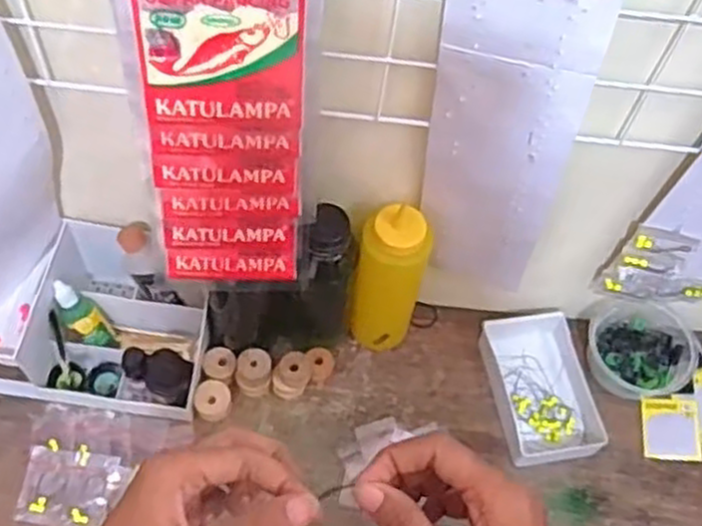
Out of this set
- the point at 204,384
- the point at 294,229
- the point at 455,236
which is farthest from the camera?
the point at 204,384

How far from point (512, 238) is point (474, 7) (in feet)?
0.760

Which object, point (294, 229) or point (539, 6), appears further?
point (294, 229)

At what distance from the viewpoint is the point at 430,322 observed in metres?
0.797

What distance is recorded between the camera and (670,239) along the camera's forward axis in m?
0.645

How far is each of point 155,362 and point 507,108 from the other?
0.371 meters

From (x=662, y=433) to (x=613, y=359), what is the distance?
3.31 inches

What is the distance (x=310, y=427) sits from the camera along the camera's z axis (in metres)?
0.735

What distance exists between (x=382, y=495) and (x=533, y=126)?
27.3 centimetres

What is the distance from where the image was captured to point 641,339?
0.761 m

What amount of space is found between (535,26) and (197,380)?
1.448 ft

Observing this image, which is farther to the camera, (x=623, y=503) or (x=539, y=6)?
(x=623, y=503)

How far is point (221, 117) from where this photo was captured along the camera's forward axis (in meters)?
0.499

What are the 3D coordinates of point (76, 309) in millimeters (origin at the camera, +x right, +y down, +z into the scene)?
(-250, 42, 709)

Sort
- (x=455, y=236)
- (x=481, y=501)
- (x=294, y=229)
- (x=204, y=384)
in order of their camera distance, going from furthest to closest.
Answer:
(x=204, y=384)
(x=455, y=236)
(x=294, y=229)
(x=481, y=501)

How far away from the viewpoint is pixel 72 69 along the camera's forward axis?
0.564m

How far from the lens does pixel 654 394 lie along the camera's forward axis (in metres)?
0.750

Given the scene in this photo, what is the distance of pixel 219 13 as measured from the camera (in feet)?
1.484

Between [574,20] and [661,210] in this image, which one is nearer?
[574,20]

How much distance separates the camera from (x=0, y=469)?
2.269 ft

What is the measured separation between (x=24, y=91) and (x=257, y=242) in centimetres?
19.4

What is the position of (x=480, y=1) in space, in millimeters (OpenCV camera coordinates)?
(75, -151, 453)

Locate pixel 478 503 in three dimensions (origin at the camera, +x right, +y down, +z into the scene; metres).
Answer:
(0.059, 0.112, 0.363)
